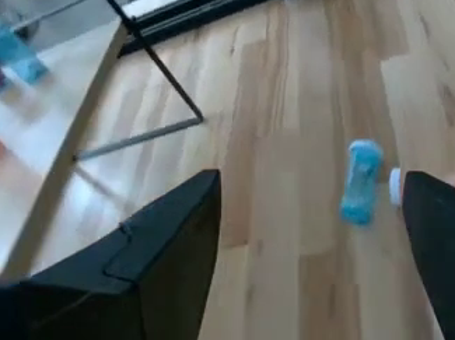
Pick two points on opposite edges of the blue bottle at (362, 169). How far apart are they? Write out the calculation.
Physical span ~ 6.4 cm
Opposite edges: (355, 222), (367, 141)
Span in the image = sqrt((367 - 355)**2 + (222 - 141)**2) = 82 px
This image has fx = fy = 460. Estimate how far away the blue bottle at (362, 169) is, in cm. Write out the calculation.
Depth = focal length * physical span / span in the image = 460 * 6.4 / 82 = 35.9 cm
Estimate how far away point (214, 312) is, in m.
0.34
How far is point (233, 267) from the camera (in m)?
0.36
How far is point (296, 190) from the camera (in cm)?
38.7
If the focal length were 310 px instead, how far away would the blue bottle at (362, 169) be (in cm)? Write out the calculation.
Depth = focal length * physical span / span in the image = 310 * 6.4 / 82 = 24.2 cm
